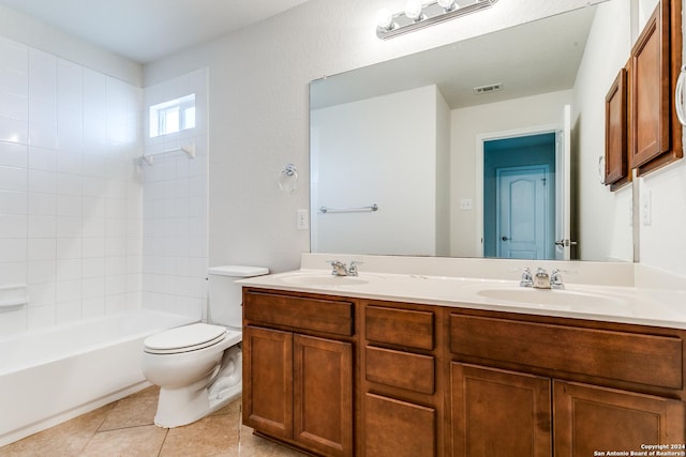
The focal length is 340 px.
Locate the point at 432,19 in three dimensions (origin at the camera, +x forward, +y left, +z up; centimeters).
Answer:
(171, -45, 104)

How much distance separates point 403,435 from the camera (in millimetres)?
1227

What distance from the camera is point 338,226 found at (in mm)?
2047

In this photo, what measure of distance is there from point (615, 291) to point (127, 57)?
11.9 ft

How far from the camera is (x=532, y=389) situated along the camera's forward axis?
1.03m

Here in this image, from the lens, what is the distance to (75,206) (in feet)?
8.48

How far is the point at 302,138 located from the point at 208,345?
1328 mm

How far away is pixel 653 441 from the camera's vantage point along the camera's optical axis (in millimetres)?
888

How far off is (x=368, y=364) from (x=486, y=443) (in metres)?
0.45

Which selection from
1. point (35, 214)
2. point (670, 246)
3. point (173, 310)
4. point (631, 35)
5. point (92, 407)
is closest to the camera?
point (670, 246)

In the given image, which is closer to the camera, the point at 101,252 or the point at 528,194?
the point at 528,194

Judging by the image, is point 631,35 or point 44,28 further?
point 44,28

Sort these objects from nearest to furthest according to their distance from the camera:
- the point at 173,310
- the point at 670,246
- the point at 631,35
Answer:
the point at 670,246 → the point at 631,35 → the point at 173,310

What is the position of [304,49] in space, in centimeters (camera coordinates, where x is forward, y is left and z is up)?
(215, 24, 112)

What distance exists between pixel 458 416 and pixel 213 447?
3.97 ft

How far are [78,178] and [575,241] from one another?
3.24 m

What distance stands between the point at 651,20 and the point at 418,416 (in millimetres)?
1514

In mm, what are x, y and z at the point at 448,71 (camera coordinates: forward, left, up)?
(1725, -531, 793)

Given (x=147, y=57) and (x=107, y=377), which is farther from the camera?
(x=147, y=57)

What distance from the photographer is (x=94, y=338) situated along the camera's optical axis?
8.21 feet

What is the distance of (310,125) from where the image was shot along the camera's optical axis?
83.8 inches

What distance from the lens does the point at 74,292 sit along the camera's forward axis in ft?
8.39

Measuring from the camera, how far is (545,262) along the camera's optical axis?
151cm
